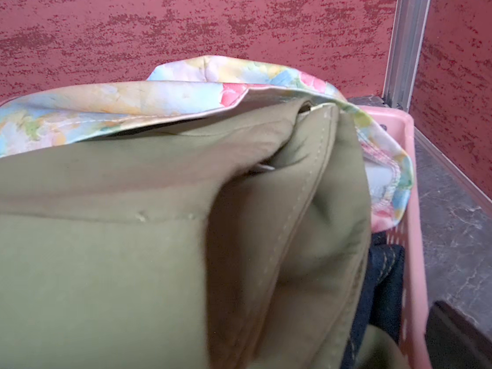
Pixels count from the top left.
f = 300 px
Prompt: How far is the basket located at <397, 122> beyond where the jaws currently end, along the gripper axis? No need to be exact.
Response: The basket located at <397, 122>: 18 cm.

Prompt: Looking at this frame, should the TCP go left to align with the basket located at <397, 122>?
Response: No.

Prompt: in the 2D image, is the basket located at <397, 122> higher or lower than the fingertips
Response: The basket located at <397, 122> is higher in the 2D image.

